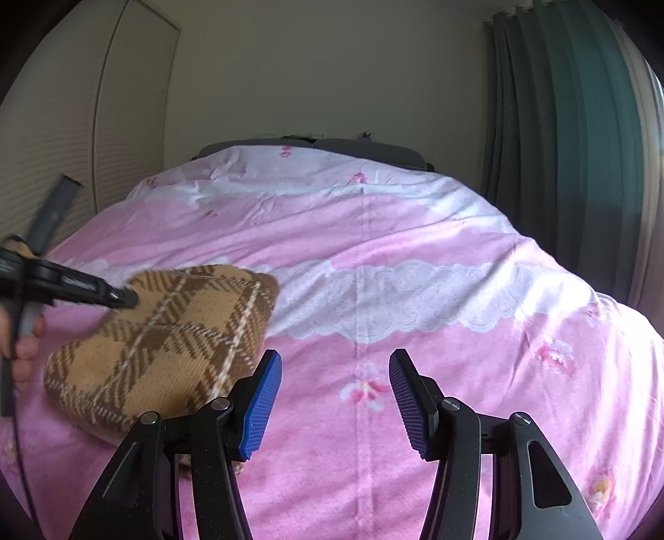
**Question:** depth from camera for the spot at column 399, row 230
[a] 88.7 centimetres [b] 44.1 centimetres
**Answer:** [b]

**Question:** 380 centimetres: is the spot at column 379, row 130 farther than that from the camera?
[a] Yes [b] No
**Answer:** [b]

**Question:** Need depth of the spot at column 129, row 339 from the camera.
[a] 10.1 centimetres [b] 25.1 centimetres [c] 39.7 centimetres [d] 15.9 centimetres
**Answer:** [d]

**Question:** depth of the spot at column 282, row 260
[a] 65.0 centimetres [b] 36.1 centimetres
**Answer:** [b]

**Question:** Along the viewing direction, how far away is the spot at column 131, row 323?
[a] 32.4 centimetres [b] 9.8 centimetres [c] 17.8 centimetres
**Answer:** [c]

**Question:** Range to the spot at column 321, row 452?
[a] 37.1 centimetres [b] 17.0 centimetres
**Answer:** [b]

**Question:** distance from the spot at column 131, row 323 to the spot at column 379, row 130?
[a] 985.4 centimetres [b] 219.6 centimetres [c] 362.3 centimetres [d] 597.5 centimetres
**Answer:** [b]

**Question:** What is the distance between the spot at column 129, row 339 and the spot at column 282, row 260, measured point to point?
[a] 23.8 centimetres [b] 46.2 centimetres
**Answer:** [a]

